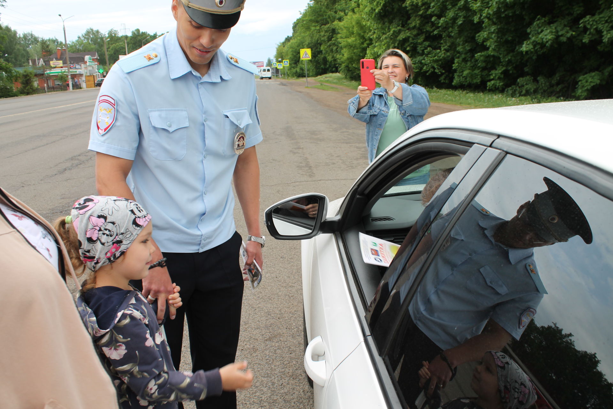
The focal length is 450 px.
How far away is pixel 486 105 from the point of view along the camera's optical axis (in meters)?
16.6

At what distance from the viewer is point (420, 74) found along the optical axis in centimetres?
2764

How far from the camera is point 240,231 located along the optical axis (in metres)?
5.26

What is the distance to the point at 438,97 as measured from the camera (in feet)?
67.5

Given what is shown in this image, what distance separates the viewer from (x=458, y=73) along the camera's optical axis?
80.5 feet

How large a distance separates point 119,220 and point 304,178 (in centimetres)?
628

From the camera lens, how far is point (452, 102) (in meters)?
18.3

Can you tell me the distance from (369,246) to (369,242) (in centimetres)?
5

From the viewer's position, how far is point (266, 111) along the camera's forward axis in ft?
59.4

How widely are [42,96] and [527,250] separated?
3886cm

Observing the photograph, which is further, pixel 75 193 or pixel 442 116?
pixel 75 193

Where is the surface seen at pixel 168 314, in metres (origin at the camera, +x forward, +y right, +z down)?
(1.84, -0.57, 0.45)

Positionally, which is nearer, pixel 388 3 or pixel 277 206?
pixel 277 206

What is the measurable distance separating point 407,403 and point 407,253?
1.41 ft

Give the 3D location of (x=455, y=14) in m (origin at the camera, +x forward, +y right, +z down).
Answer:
(22.81, 7.61, -9.69)

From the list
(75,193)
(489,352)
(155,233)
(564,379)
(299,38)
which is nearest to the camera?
(564,379)

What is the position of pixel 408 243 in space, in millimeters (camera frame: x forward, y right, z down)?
(1354, 310, 119)

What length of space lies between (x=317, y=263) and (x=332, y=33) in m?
61.0

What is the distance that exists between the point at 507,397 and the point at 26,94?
162 ft

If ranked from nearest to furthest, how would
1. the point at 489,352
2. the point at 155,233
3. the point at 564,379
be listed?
the point at 564,379 < the point at 489,352 < the point at 155,233

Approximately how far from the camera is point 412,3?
25.6 m

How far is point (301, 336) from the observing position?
130 inches

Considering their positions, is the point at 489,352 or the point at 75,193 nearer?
the point at 489,352
